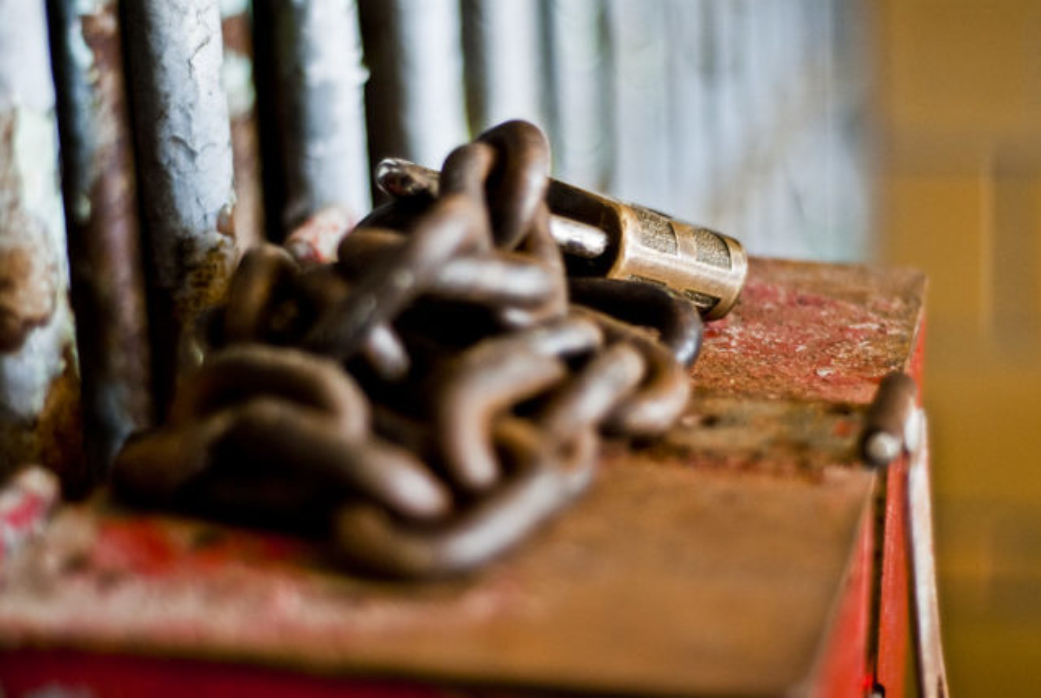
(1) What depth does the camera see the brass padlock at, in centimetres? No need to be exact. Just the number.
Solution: 52
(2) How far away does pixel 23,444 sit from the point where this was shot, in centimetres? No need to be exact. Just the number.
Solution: 46
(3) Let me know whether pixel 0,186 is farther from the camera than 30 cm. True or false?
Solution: true
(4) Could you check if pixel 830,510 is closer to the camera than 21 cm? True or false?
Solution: false
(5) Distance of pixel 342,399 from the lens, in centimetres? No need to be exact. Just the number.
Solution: 39
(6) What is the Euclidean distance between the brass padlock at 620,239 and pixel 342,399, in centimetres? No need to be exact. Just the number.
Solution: 15
